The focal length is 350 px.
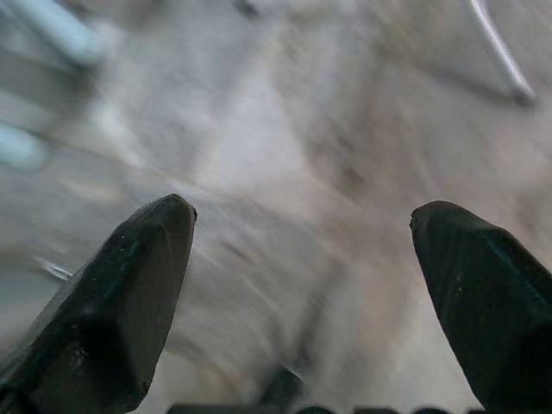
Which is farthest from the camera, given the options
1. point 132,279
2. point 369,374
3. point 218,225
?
point 218,225

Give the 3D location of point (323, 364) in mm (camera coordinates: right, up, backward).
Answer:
(81, -286, -609)

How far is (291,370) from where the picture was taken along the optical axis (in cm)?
61.1

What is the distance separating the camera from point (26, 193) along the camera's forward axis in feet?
2.632

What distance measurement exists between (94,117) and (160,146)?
0.200 m

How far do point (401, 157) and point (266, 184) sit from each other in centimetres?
26.5

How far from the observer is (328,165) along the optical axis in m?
0.679

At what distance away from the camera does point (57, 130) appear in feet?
2.658

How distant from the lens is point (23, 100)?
32.79 inches

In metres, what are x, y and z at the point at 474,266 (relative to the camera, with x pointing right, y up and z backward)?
(0.041, -0.013, -0.072)

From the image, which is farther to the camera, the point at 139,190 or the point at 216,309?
the point at 139,190

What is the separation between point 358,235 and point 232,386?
35.5 cm

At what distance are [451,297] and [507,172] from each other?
0.665 metres

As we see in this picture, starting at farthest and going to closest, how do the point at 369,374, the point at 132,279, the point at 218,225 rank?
the point at 218,225
the point at 369,374
the point at 132,279

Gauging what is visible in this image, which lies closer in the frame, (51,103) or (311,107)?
(311,107)

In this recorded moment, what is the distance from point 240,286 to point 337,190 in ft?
0.849

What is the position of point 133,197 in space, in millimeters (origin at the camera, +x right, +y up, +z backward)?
(-301, 8, -722)

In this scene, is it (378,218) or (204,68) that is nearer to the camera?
(378,218)

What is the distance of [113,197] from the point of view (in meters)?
0.740

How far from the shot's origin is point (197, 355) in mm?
629

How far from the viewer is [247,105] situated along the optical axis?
2.382 ft

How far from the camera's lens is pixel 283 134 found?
0.699 meters
